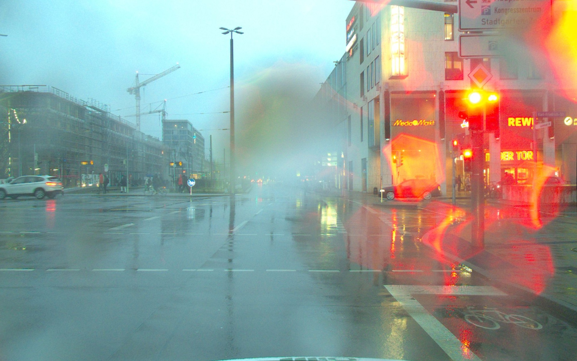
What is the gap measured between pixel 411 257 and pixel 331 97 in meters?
48.2

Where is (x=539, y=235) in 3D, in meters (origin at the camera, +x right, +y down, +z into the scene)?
(6.13, 1.37, 12.07)

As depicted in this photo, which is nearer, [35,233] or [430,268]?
[430,268]

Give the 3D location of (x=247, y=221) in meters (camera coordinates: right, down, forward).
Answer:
(-1.54, 1.39, 16.17)

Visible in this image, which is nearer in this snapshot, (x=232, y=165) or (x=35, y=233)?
(x=35, y=233)

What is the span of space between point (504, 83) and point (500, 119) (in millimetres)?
3230

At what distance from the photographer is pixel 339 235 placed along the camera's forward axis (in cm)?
5651

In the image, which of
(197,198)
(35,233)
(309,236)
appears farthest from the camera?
(309,236)

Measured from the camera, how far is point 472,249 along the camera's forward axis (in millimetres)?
10430

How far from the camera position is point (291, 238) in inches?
2228

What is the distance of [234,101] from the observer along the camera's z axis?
4570 cm

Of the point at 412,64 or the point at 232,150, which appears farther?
the point at 232,150

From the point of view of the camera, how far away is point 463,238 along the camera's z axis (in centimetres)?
1159

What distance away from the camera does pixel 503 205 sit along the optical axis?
23.8 metres

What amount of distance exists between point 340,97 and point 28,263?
5039 centimetres

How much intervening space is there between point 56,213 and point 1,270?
94.5 ft

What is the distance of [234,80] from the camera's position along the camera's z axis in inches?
1793

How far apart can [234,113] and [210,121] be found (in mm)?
6659

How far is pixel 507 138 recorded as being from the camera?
48.6m

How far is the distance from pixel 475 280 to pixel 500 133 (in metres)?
41.6

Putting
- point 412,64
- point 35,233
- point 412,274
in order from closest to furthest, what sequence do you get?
point 412,274
point 412,64
point 35,233

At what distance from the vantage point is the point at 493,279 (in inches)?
294

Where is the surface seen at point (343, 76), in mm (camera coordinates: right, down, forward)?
(5752, -11076, 55848)
